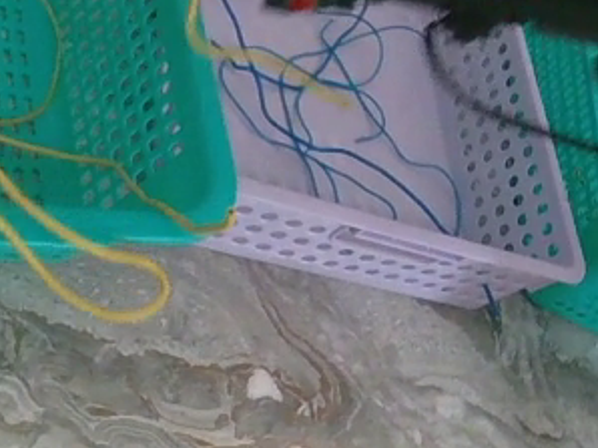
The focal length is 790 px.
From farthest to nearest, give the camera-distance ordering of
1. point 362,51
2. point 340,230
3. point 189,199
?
point 362,51
point 340,230
point 189,199

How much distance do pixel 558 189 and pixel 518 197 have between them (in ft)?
0.105

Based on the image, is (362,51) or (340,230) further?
(362,51)

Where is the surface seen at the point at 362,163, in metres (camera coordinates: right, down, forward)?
(0.041, -0.040, 0.543)

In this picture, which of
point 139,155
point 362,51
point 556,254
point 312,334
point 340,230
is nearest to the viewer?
point 139,155

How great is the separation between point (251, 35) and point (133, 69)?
0.176 metres

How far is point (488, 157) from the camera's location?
571 mm

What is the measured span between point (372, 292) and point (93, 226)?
0.253 meters

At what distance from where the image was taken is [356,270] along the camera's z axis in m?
0.460

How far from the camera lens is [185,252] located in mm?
431

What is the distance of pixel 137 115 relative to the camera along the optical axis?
36.8 cm

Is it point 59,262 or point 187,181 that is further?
point 59,262

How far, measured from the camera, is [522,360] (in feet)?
1.796

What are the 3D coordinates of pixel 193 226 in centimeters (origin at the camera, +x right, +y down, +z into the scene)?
(-4.0, 0.1, 29.4)

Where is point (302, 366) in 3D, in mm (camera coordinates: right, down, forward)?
(1, 79, 440)

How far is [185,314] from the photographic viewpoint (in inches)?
16.26

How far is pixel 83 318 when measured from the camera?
378 millimetres

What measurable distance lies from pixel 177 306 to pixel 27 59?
0.524ft

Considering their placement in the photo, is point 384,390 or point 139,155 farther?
point 384,390

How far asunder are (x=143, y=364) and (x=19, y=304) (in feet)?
0.224

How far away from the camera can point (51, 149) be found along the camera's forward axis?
0.393m

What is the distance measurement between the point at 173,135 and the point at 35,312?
0.358 feet

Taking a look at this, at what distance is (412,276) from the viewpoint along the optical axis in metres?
0.465
